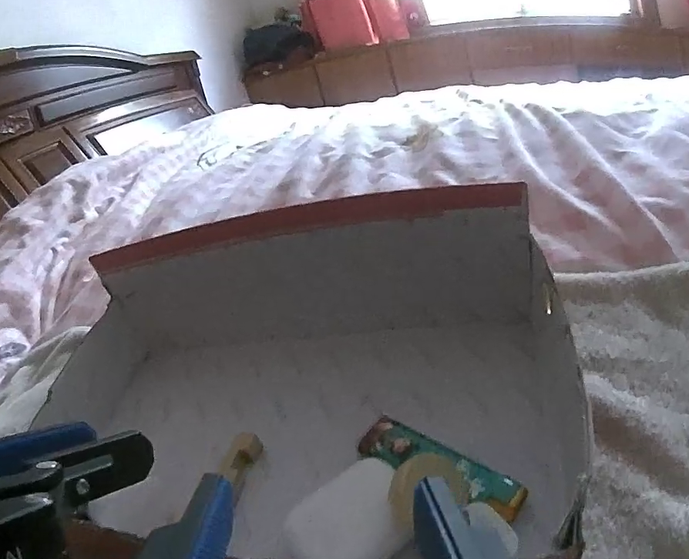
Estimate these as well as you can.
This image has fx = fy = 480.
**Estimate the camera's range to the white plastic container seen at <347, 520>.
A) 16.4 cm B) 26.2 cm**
A

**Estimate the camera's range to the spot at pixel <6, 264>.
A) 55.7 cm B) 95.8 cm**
A

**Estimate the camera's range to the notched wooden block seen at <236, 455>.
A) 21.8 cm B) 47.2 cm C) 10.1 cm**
A

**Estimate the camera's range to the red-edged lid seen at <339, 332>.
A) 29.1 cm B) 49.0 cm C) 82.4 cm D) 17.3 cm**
A

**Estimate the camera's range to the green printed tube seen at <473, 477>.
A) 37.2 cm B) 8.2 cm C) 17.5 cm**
C

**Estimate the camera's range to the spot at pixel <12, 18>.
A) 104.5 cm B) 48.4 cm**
A

